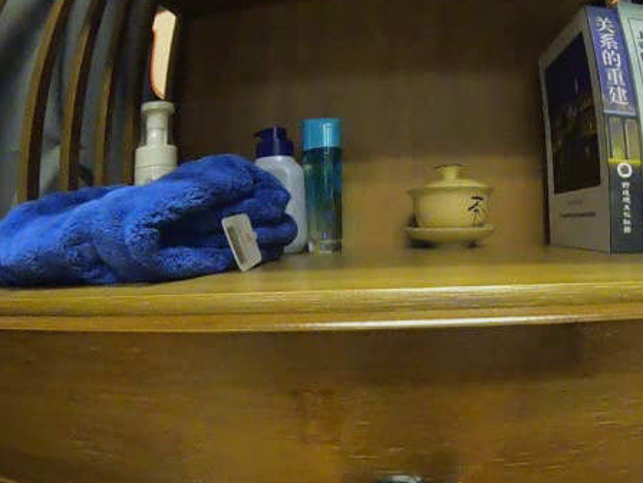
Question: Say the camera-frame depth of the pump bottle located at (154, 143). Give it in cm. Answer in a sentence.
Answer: Its depth is about 47.6 centimeters.

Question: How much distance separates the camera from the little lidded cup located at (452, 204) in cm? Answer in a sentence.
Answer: I'd say 42.9 centimeters.

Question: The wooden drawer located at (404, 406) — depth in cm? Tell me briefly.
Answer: Depth: 16.4 centimeters.

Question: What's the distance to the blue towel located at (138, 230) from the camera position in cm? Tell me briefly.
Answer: Close to 21.6 centimeters.

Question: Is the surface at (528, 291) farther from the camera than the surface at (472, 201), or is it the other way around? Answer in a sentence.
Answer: The surface at (472, 201) sits farther back.

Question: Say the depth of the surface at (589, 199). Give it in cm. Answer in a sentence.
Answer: The surface at (589, 199) sits about 36.0 centimeters away.

